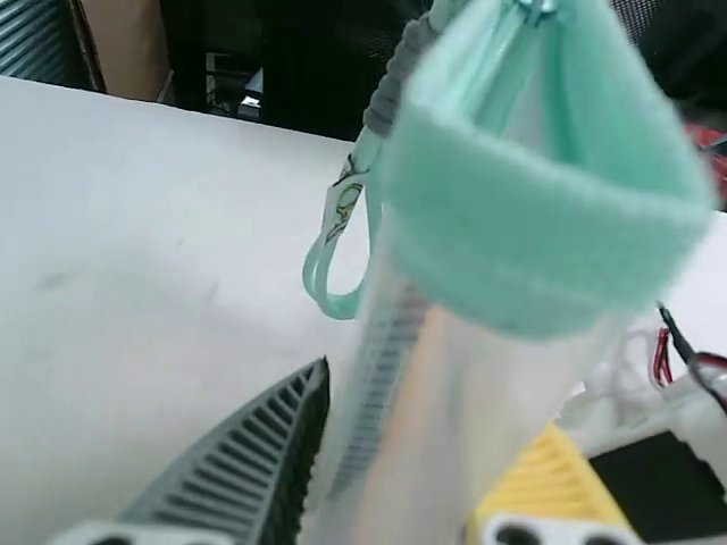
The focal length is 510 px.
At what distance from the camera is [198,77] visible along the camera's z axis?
150.7 cm

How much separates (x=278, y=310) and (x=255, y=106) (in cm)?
45.5

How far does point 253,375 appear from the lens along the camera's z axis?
26.9 centimetres

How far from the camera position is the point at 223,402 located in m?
0.255

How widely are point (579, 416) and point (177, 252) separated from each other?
257mm

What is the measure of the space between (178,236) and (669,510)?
291 mm

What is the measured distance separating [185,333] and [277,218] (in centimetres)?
11.4

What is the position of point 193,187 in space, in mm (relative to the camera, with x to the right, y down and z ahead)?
(-122, -61, 364)

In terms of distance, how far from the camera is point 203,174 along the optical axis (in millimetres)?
378

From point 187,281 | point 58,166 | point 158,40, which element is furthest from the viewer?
point 158,40

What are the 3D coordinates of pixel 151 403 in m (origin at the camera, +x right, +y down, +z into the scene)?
(-0.102, 0.062, 0.247)

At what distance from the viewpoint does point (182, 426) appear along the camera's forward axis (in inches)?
9.53

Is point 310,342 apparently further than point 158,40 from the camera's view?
No

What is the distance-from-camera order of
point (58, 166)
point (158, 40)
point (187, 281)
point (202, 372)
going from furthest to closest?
point (158, 40) > point (58, 166) > point (187, 281) > point (202, 372)

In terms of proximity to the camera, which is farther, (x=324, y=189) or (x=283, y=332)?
(x=324, y=189)

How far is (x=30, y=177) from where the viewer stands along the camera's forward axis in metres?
0.339

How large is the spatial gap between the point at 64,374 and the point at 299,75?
1.472 feet

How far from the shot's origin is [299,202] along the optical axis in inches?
14.85

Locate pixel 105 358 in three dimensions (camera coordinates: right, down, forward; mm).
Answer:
(-131, 42, 259)

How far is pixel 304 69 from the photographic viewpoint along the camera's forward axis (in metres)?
0.586

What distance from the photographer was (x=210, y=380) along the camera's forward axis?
10.29 inches

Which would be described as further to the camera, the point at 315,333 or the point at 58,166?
the point at 58,166

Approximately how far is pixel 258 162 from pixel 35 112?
169 mm
